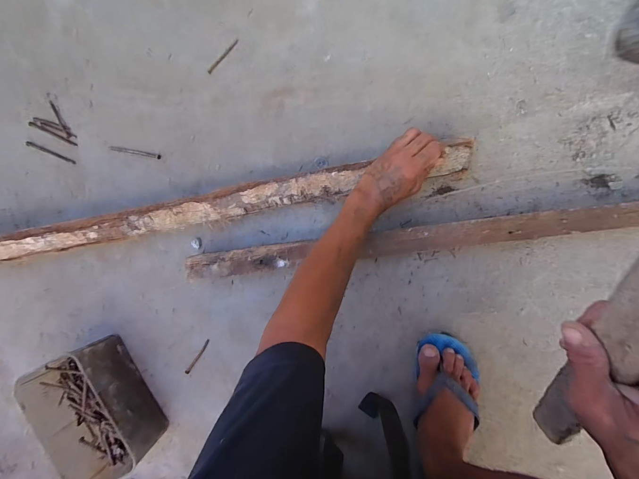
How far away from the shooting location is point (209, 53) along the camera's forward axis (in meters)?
0.540

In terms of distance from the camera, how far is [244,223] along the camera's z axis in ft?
1.793

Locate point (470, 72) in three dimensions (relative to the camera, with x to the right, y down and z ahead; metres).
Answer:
(0.239, -0.264, 0.500)

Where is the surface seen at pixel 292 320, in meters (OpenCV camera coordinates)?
(-0.027, 0.081, 0.312)

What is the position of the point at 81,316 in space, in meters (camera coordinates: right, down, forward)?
(-0.449, 0.145, 0.596)

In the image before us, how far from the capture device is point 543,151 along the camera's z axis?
19.44 inches

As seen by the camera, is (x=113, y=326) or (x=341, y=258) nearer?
(x=341, y=258)

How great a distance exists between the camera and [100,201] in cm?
57.9

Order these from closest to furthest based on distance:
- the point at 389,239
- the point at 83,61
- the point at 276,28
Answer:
the point at 389,239, the point at 276,28, the point at 83,61

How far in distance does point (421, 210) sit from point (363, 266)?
131 millimetres

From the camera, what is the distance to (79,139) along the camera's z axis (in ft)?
1.892

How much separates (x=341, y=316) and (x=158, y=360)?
0.351 metres

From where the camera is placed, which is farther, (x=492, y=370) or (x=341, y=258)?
(x=492, y=370)

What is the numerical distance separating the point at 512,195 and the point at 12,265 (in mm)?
900

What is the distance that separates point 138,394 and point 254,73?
0.601 m

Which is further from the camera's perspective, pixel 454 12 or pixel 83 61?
pixel 83 61

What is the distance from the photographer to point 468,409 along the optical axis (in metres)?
0.489

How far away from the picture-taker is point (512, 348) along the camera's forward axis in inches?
19.98

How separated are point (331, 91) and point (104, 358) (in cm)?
59.0

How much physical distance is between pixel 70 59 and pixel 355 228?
620 millimetres

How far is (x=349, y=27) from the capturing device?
0.509m

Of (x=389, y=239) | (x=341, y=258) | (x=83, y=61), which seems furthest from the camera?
(x=83, y=61)

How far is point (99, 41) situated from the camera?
0.569m
